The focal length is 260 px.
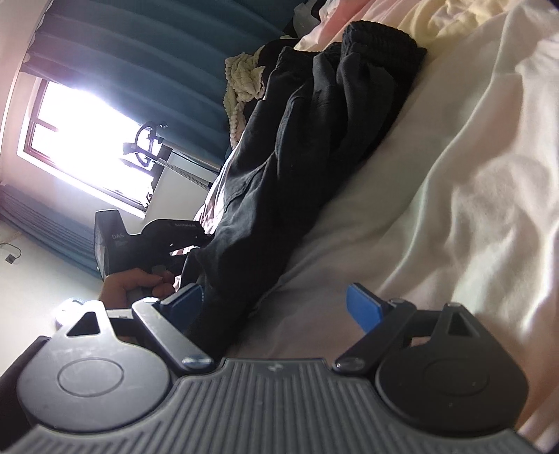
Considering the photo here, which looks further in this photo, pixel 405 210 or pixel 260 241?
pixel 260 241

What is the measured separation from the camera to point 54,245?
1.66m

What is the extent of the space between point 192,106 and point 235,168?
1.43 meters

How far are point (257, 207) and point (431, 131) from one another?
0.519ft

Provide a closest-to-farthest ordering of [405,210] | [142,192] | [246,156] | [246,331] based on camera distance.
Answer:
[405,210], [246,331], [246,156], [142,192]

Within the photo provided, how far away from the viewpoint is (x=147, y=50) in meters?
1.24

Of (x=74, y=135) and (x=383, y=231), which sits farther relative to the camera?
(x=74, y=135)

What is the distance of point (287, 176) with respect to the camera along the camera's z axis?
0.22m

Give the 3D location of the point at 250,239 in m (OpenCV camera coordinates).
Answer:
(-0.020, 0.012, 0.226)

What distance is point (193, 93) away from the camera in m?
1.46

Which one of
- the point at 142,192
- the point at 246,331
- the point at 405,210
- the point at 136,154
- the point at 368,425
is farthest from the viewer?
the point at 142,192

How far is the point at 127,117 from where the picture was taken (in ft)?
4.66

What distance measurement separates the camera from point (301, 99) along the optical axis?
24.4cm

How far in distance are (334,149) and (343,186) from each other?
35 mm

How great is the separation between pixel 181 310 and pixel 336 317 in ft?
0.38

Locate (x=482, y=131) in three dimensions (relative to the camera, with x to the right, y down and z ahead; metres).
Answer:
(0.127, -0.057, 0.112)

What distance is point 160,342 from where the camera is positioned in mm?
64

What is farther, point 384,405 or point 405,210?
point 405,210

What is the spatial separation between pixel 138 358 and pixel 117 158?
2115 millimetres

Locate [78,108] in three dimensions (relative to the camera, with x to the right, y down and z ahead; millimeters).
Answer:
(-1489, -890, 1417)

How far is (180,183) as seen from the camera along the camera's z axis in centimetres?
178.3

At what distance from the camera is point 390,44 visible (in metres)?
0.18

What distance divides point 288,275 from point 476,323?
0.18 m
